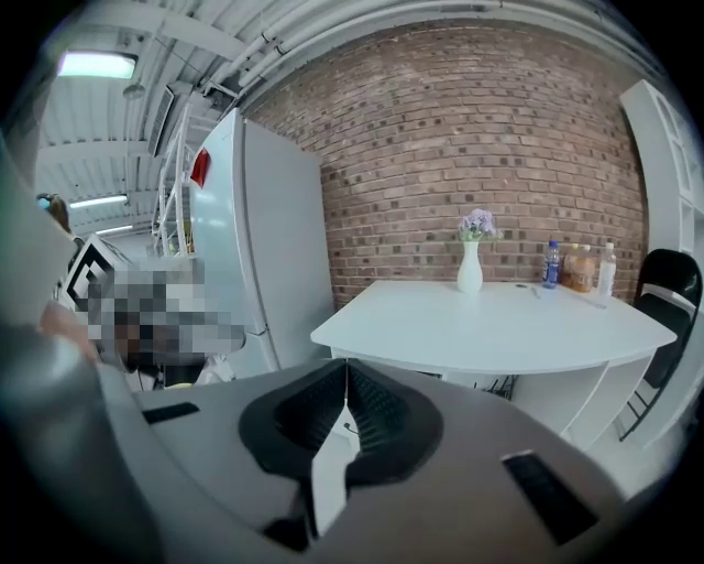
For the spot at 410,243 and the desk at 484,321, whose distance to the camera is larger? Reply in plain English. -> In this photo, of the spot at 410,243 and the desk at 484,321, the more distant one is the spot at 410,243.
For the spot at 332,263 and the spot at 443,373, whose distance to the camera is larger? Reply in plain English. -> In this photo, of the spot at 332,263 and the spot at 443,373, the more distant one is the spot at 332,263.
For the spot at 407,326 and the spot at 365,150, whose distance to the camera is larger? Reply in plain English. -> In this photo, of the spot at 407,326 and the spot at 365,150, the more distant one is the spot at 365,150.
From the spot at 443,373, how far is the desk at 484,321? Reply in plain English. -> The distance of the spot at 443,373 from the desk at 484,321 is about 19.3 centimetres.
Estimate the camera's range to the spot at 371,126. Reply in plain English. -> The image puts the spot at 371,126 at a depth of 72.9 centimetres.
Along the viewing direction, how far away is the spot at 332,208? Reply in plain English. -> Seen from the camera, the spot at 332,208 lies at a depth of 95.9 centimetres.
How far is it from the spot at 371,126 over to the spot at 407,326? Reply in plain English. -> Measured in 3D, the distance from the spot at 371,126 to the spot at 407,326 is 102.5 centimetres.
